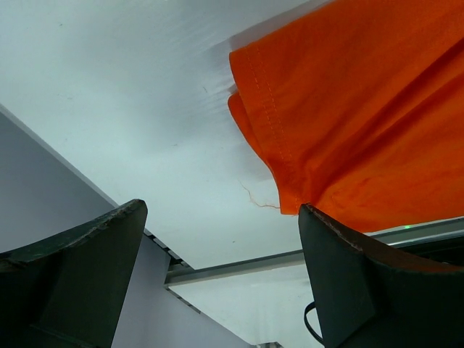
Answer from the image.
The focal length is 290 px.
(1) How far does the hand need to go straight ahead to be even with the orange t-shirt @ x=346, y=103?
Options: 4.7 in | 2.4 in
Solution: 2.4 in
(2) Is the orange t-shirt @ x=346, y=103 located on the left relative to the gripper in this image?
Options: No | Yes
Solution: No
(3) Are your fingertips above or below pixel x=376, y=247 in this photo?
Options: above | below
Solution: above
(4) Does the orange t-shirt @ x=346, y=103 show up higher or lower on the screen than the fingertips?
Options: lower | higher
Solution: higher
